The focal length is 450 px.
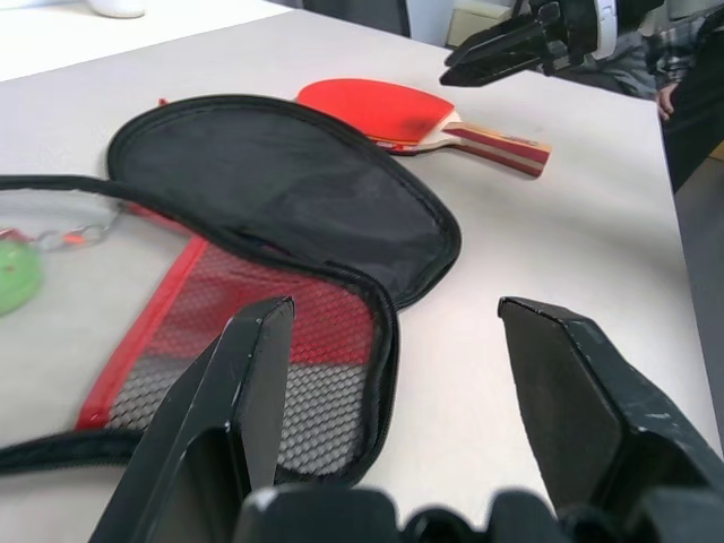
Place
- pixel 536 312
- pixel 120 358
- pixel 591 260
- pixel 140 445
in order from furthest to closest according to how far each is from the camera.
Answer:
pixel 591 260 → pixel 120 358 → pixel 536 312 → pixel 140 445

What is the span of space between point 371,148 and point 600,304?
21.5cm

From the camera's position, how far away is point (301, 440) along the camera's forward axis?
0.586 feet

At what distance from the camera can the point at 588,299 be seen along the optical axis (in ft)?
0.959

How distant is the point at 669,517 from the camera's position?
0.053 m

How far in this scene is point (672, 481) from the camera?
6.0 centimetres

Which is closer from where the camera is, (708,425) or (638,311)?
(708,425)

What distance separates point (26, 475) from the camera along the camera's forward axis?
16.4 cm

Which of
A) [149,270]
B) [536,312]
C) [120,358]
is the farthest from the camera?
[149,270]

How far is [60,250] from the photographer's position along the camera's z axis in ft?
0.821

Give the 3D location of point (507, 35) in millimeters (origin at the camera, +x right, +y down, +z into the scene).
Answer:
(105, -170, 316)

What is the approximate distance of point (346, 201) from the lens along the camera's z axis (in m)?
0.322

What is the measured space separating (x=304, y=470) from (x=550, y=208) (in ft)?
0.990

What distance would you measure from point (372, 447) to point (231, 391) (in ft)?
0.431

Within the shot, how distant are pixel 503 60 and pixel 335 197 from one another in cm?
16.3

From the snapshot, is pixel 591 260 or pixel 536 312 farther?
pixel 591 260

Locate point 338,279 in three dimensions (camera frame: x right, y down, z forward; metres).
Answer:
(-0.012, 0.004, 0.251)

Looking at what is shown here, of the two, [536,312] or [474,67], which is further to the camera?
[474,67]

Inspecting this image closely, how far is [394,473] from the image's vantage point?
0.185 m

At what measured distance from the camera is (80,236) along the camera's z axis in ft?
0.855

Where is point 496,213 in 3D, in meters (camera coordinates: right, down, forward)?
(0.108, -0.047, 0.357)

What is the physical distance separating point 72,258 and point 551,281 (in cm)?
29.6

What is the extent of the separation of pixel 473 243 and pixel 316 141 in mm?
161
